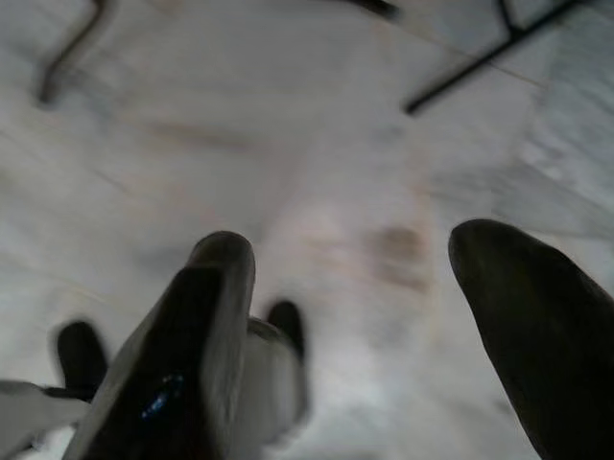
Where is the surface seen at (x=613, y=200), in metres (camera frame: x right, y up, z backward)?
(0.490, 0.040, -0.619)

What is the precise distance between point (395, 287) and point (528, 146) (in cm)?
31.4

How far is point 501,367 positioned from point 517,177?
24.72 inches

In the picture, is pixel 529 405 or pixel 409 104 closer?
pixel 529 405

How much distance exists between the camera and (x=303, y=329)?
0.61 metres

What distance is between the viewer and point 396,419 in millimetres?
594

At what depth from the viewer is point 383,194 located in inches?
24.33

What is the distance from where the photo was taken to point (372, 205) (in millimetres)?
617

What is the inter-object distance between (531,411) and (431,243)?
22.18 inches

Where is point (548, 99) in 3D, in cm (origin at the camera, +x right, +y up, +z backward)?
(39.3, 20.7, -63.1)

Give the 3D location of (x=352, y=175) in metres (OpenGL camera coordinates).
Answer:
(0.072, 0.080, -0.621)

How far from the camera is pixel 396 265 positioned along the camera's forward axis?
609 mm

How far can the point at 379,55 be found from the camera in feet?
2.13

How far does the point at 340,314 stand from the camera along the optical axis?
605mm

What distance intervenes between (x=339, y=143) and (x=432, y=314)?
1.010ft

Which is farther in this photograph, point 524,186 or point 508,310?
point 524,186

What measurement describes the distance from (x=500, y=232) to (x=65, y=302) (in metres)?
0.69

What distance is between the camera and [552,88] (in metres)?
0.63

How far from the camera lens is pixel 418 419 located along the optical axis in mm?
594

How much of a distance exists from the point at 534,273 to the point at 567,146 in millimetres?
687
